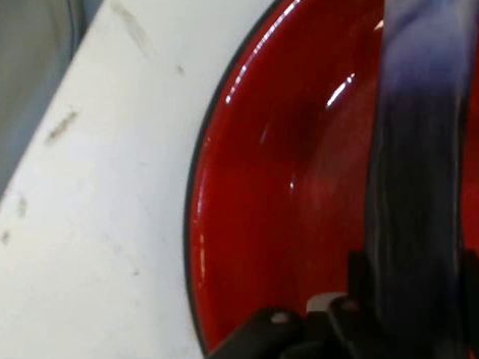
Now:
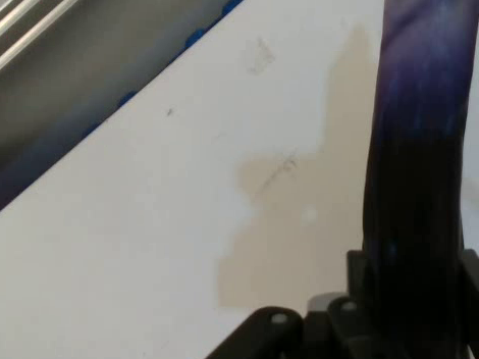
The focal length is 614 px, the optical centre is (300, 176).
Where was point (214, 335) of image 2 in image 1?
out of view
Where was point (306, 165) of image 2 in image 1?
out of view
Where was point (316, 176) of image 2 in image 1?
out of view
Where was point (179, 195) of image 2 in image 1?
out of view
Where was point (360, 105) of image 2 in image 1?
out of view
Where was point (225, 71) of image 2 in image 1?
out of view
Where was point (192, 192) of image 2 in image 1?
out of view
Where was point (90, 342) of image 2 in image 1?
out of view
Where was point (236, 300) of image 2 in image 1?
out of view
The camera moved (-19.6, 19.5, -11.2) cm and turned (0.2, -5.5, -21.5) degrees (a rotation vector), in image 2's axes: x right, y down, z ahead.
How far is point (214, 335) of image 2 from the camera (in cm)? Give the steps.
In image 1: out of view, so can't triangulate
Depth ≈ 38.3 cm
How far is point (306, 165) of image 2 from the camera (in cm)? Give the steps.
In image 1: out of view, so can't triangulate
Depth ≈ 38.6 cm
